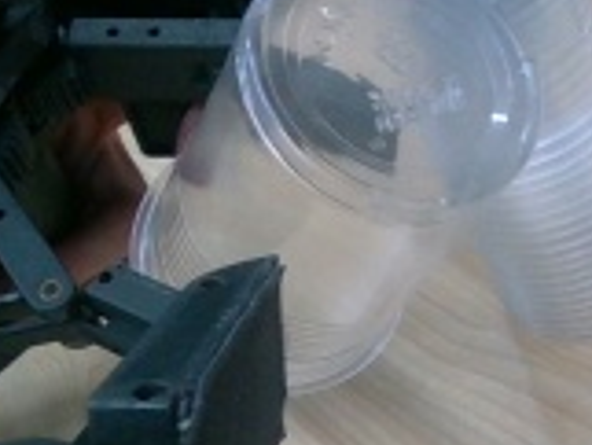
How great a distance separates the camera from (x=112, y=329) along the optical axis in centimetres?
17.5

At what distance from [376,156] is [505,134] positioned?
22mm

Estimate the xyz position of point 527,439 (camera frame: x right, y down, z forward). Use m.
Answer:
(0.079, 0.074, 0.261)

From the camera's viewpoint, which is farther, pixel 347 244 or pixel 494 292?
pixel 494 292

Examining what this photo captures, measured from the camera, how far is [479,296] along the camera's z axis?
322 millimetres

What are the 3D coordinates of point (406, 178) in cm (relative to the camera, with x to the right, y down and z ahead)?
(1.8, -0.7, 12.5)

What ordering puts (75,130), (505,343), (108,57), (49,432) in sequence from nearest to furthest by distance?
1. (108,57)
2. (75,130)
3. (505,343)
4. (49,432)

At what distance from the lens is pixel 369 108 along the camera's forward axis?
0.128 metres

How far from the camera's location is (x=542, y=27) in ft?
0.694

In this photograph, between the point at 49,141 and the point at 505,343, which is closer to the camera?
the point at 49,141

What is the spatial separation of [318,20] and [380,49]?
1.1cm

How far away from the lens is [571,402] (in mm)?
262

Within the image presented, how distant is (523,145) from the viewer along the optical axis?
0.424ft

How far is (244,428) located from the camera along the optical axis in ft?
0.274

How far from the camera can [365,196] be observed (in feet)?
0.405

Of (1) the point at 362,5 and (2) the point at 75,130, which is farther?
(2) the point at 75,130

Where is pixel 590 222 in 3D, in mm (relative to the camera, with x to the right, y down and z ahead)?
(93, 0, 243)

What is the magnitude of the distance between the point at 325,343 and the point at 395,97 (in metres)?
0.063

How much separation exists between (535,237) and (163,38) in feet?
0.411

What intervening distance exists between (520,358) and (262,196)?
180 mm

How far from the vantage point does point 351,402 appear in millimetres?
314

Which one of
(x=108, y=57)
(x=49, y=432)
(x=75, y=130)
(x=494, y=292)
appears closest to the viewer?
(x=108, y=57)

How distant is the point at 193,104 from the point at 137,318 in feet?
0.249
